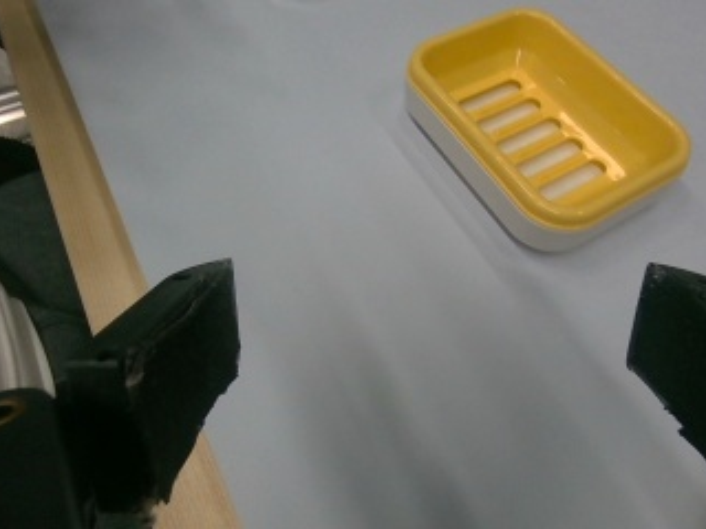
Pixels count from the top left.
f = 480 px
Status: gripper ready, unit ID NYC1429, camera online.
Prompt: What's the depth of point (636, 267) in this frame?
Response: 222 millimeters

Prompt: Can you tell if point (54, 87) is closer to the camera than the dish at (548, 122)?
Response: no

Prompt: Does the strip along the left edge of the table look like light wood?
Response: Yes, it does.

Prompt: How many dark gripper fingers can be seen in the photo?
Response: There are two dark gripper fingers in view.

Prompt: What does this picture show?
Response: An empty yellow and white soap dish with slots in its base sits on a pale grey tabletop, with dark gripper fingers at either side of the view.

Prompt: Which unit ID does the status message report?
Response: NYC1429

